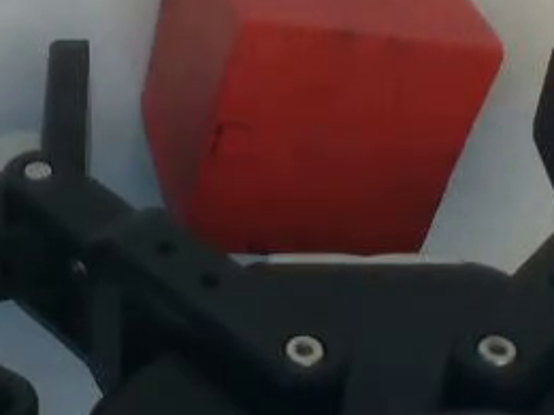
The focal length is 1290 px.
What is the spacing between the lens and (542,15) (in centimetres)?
28.3

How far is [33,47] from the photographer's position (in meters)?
0.257

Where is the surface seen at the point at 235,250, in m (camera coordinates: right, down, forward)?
(-0.007, 0.008, 0.234)

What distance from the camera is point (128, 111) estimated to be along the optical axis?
0.272 m

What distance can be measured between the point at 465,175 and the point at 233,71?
0.107 m

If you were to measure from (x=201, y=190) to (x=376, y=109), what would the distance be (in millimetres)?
33

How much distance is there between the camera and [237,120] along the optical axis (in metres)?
0.217

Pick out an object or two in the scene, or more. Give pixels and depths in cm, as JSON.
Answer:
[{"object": "cube", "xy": [316, 77], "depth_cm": 21.6}]

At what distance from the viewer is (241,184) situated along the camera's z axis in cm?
22.5

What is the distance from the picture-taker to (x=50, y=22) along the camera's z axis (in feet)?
0.834

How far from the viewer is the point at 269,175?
0.740 ft

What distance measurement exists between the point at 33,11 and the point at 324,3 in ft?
0.213

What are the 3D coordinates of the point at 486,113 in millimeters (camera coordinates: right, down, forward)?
(46, -21, 295)

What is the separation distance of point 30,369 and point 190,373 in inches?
6.83

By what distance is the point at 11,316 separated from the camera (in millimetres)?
297
